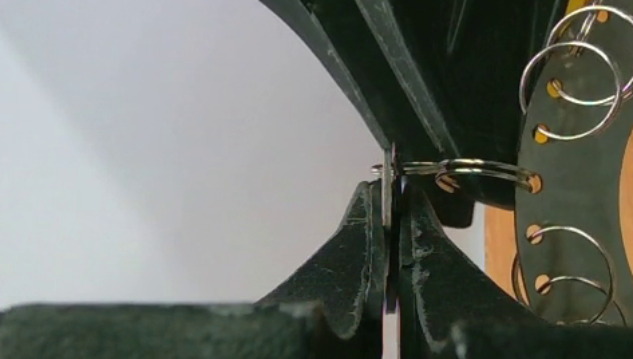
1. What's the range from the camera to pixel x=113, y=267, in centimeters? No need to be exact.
About 74 cm from the camera.
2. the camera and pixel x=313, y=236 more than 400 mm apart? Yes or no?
Yes.
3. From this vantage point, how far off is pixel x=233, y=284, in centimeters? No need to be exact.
Depth: 75 cm.
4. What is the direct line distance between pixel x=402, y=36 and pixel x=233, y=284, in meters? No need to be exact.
Close to 0.66 m.
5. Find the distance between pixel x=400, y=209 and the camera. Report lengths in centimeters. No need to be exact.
I'd estimate 12 cm.
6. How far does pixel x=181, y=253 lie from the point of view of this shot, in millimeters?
Close to 757 mm.
